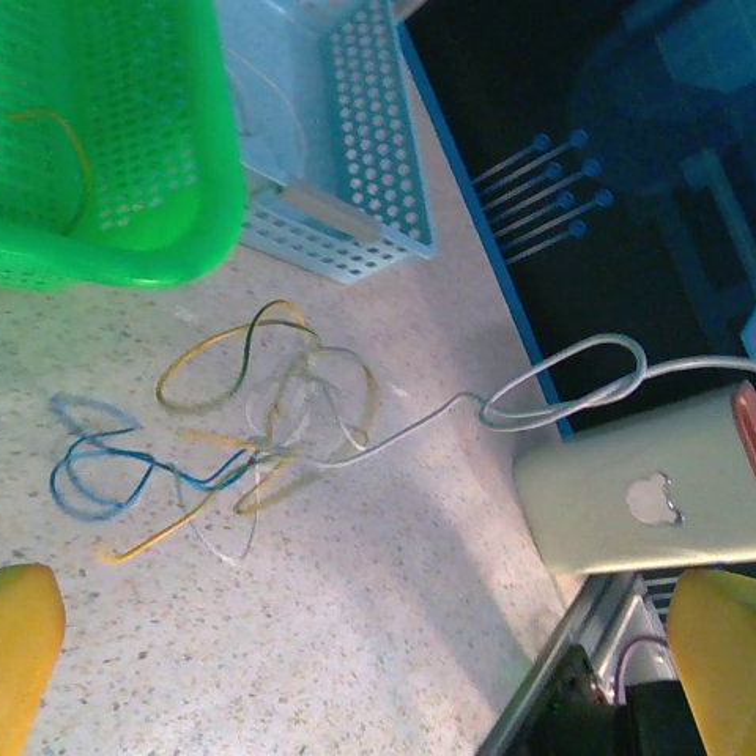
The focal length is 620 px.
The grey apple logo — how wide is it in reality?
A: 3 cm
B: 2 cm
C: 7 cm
A
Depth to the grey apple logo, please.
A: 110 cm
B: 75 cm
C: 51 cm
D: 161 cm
C
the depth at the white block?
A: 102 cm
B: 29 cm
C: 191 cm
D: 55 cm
D
